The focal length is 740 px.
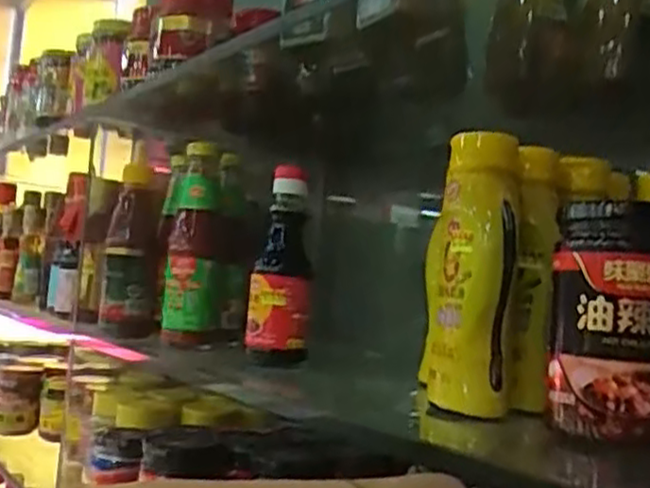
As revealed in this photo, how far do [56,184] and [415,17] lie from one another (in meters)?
1.131

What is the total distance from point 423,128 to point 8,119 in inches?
26.76

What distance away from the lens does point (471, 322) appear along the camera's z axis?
40.9 cm

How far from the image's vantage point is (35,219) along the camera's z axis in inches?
45.37

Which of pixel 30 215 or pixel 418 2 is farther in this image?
pixel 30 215

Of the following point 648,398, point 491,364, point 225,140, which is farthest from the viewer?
point 225,140

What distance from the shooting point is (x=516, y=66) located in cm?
57.2

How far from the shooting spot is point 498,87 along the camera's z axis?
0.580 meters

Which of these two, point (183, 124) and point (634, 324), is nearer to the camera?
point (634, 324)

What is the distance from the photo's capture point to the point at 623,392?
344mm

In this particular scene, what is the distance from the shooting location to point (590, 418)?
352 millimetres

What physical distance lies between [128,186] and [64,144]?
21.81 inches

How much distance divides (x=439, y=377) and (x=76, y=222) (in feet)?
1.880

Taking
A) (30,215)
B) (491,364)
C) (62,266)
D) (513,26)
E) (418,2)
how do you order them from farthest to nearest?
(30,215)
(62,266)
(513,26)
(418,2)
(491,364)

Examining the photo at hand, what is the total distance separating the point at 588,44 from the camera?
0.562 meters

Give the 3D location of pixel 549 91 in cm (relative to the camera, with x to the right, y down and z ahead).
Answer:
(17.6, -12.0, 58.3)

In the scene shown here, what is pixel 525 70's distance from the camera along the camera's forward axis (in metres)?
0.571

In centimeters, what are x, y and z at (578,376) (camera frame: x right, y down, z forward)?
(12.1, 6.3, 35.5)

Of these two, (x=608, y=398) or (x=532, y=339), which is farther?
(x=532, y=339)

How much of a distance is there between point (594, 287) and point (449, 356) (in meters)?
0.096

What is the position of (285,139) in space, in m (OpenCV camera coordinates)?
(-0.042, -0.112, 0.797)

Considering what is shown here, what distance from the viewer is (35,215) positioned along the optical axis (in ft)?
3.796

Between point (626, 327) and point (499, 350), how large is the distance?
0.083m
